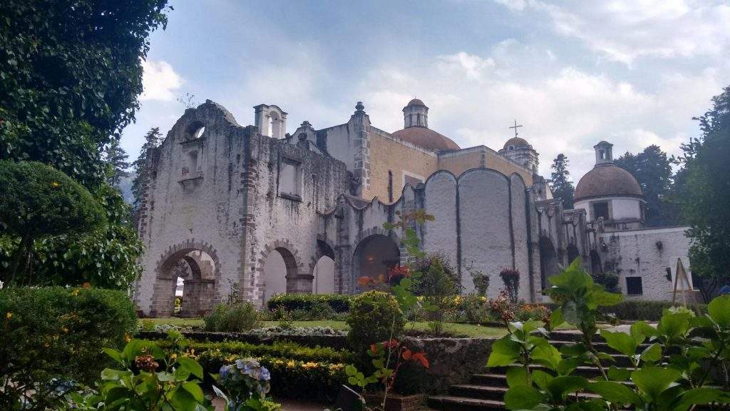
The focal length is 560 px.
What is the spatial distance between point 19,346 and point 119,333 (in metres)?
1.31

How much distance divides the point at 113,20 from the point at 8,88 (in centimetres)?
267

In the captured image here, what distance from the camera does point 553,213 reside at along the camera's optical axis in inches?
843

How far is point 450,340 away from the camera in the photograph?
7.80m

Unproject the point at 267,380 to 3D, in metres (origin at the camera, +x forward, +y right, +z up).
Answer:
(2.24, -0.39, -0.70)

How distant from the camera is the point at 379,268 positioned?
22406 mm

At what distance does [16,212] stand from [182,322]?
7.69 metres

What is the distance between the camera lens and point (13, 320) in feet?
15.0

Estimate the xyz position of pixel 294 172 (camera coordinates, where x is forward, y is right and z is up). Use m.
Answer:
(19.95, -2.53, 1.18)

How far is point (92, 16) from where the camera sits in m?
10.8

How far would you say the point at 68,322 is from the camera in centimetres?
511

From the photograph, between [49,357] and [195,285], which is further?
[195,285]

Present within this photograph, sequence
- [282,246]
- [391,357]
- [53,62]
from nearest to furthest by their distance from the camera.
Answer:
[391,357]
[53,62]
[282,246]

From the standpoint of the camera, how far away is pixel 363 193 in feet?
74.7

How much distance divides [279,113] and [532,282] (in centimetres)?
1421

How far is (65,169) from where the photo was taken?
9.79 m

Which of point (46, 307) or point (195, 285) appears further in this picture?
point (195, 285)

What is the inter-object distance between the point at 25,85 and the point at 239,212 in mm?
8891

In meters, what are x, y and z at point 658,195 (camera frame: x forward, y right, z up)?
(40.66, 21.36, 0.75)

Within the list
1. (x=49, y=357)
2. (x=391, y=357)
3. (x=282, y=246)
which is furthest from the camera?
(x=282, y=246)

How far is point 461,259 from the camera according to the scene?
1789 centimetres

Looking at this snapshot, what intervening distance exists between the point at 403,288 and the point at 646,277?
24.6m

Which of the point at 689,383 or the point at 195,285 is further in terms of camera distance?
the point at 195,285
